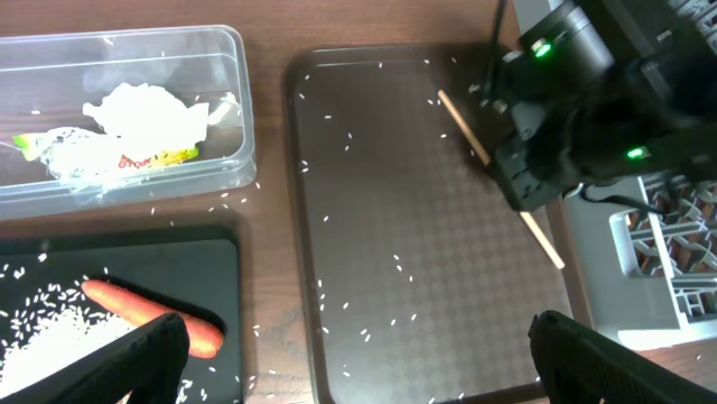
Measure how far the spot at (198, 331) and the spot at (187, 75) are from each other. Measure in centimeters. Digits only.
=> 25.0
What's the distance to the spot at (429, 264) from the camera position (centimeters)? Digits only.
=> 38.9
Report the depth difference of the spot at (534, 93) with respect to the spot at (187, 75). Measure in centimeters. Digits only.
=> -7.5
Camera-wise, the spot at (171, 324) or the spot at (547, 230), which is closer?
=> spot at (171, 324)
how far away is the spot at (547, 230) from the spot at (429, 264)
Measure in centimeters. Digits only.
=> 14.6
